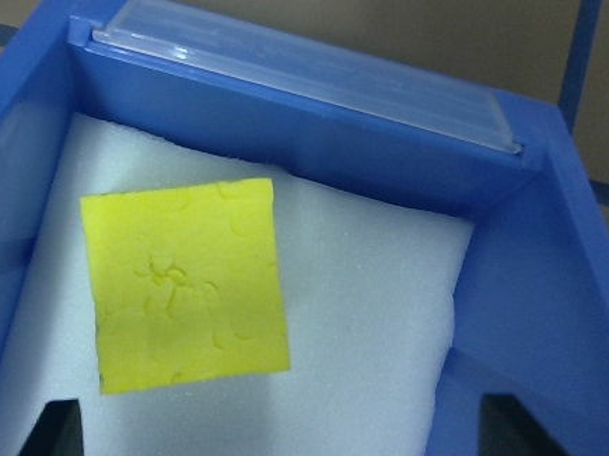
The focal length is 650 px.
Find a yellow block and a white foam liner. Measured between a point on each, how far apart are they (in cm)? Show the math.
Yellow block: at (185, 284), depth ≈ 20.2 cm
White foam liner: at (363, 304), depth ≈ 25.9 cm
Gap in the image plane ≈ 7.0 cm
Depth gap = 25.9 − 20.2 = 5.7 cm
Total distance = √(gap in the image plane² + depth gap²) = √(7.0² + 5.7²) = 9.0 cm
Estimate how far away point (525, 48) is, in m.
0.30
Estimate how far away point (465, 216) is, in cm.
26.2
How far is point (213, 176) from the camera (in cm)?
26.0
